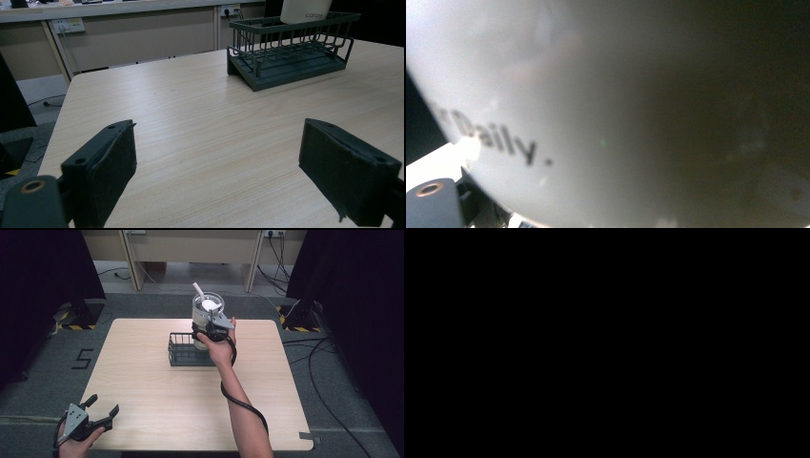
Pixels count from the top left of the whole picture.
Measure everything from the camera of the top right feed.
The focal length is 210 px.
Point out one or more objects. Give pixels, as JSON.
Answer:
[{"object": "smooth curved wall", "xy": [606, 95]}]

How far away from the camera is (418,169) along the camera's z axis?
0.378 meters

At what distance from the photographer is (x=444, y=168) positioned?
379 mm
